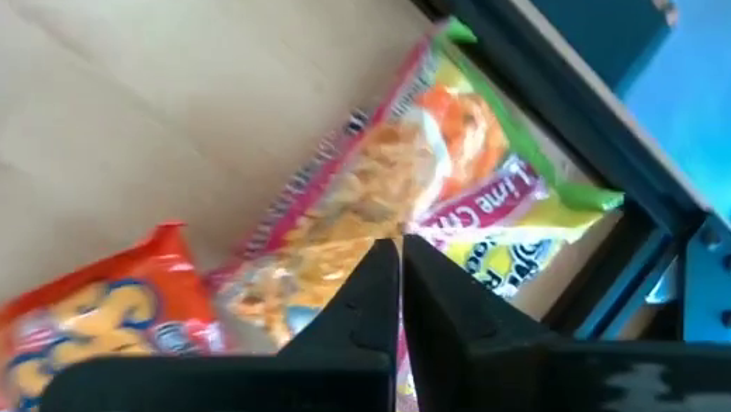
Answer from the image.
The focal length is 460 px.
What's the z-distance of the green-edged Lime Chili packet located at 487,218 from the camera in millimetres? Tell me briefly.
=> It's roughly 168 mm from the lens.
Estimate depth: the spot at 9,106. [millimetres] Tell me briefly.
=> Depth: 146 mm.
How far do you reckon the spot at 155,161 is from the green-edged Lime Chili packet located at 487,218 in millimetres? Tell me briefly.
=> Estimated: 121 mm.
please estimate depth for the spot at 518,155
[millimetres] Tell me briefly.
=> Looks like 173 mm.
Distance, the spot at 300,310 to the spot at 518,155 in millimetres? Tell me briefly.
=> Straight line: 97 mm.
